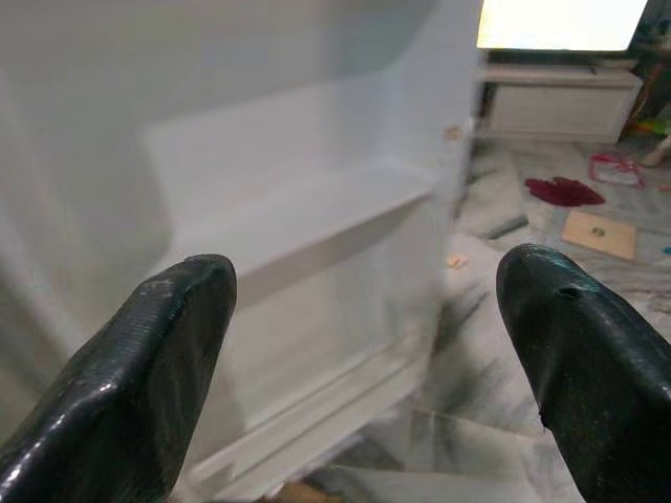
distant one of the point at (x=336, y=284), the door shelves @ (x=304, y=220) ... The point at (x=336, y=284)
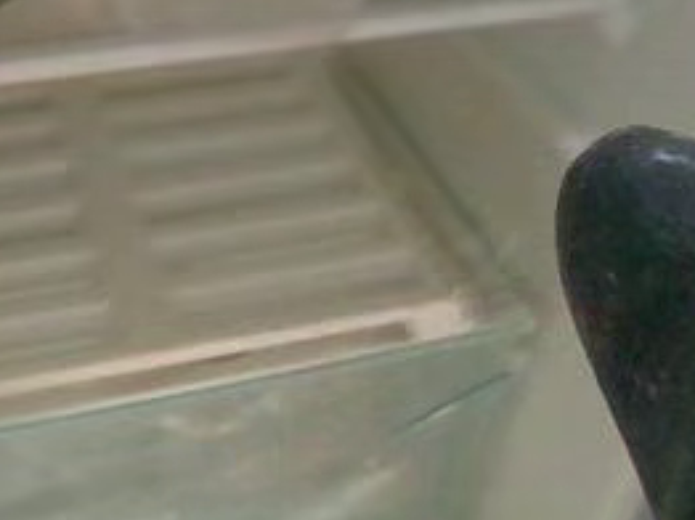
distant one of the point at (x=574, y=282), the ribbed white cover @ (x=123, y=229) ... The ribbed white cover @ (x=123, y=229)
